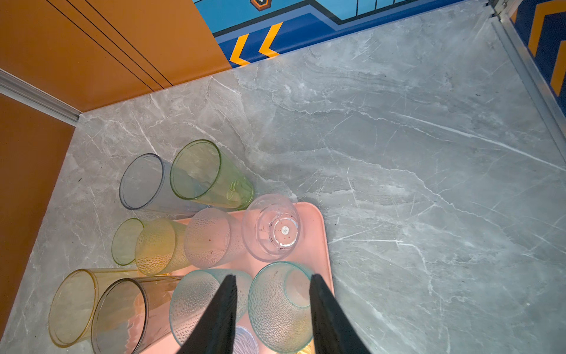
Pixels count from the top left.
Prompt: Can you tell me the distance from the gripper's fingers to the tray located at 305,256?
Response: ~24.8 centimetres

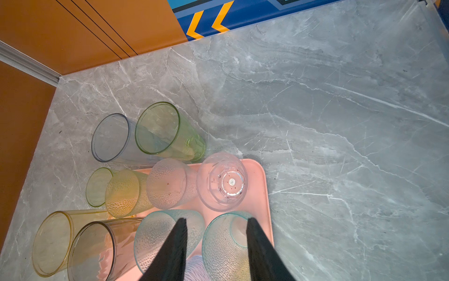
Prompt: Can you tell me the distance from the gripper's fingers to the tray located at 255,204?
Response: ~23.0 centimetres

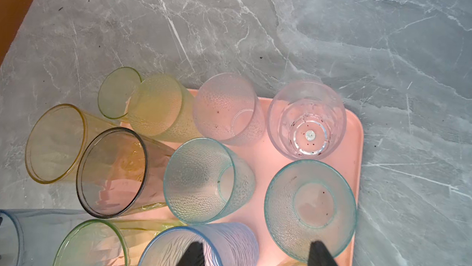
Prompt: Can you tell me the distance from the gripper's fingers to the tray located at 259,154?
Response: ~26.5 centimetres

